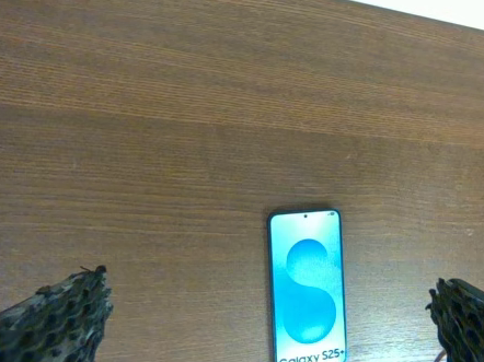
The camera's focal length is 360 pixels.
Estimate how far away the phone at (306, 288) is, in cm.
37.0
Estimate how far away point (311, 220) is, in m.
0.351
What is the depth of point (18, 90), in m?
0.292
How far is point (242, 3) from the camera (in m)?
0.352
